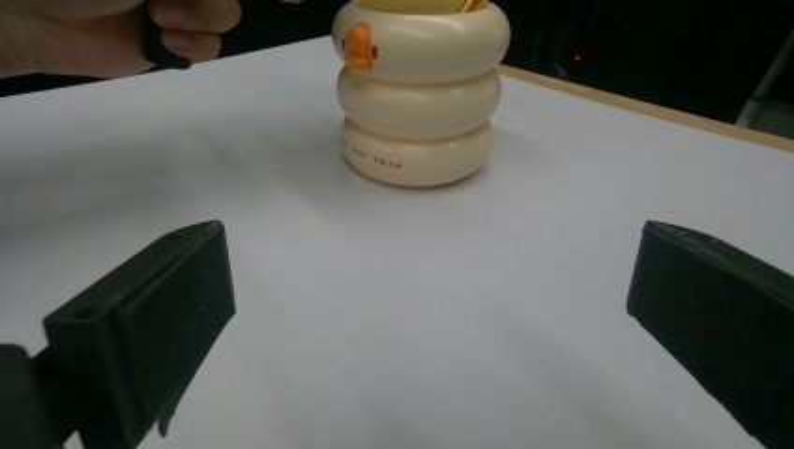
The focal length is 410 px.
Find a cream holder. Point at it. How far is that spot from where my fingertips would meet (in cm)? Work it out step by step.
Where the fingertips would meet: at (428, 255), depth ≈ 11.2 cm
Cream holder: at (418, 92), depth ≈ 21.5 cm
Forward = object depth − fingertip depth = 21.5 − 11.2 = 10.3 cm
Right of the fingertips ≈ 0.3 cm
Down from the fingertips ≈ -7.9 cm
Distance = √(forward² + right² + down²) = √(10.3² + 0.3² + (-7.9)²) = 13.0 cm
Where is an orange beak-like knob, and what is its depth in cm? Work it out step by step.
Pixel: (356, 47)
Edge pixels: (351, 28), (366, 70)
Apparent size = √((366 − 351)² + (70 − 28)²) = 45 px
Real size ≈ 2.2 cm
Distance = focal length × real size ÷ apparent size = 410 × 2.2 ÷ 45 = 20.0 cm
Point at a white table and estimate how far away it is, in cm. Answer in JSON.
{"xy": [403, 317], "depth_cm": 17.5}
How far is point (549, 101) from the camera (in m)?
0.379
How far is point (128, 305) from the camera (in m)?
0.058
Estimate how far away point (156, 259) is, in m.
0.069
